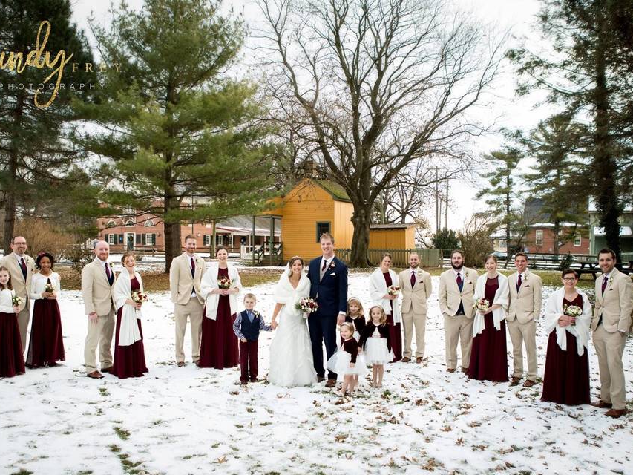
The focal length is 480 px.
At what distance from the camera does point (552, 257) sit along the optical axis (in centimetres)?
3671

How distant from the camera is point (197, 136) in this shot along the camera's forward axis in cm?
1956

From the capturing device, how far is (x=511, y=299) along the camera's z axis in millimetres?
7140

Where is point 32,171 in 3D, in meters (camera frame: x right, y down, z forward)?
(-12.63, -2.92, 21.21)

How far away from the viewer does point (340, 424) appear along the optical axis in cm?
535

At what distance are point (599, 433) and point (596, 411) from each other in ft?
2.69

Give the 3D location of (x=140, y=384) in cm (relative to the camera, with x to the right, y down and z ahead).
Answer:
(-248, 206, 674)

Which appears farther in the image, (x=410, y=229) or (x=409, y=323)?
(x=410, y=229)

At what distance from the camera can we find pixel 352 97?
1024 inches

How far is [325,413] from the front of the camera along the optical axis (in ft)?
18.7

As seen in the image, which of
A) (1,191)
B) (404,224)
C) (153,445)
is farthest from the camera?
(404,224)

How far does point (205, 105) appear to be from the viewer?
19.7 metres

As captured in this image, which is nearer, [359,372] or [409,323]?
[359,372]

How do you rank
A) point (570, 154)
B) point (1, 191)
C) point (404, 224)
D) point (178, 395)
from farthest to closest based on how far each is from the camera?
point (404, 224) > point (1, 191) > point (570, 154) > point (178, 395)

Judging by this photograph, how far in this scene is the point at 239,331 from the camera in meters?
6.88

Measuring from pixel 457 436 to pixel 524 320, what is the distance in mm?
2549

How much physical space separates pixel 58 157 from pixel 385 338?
20.0 m

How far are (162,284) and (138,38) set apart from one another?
10.8 m

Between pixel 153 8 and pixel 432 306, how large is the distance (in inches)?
673

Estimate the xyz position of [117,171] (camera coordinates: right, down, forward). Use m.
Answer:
(-7.92, -2.62, 19.05)

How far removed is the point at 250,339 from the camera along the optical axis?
689 centimetres

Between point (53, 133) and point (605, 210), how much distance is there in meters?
23.7

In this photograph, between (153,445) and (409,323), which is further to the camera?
(409,323)
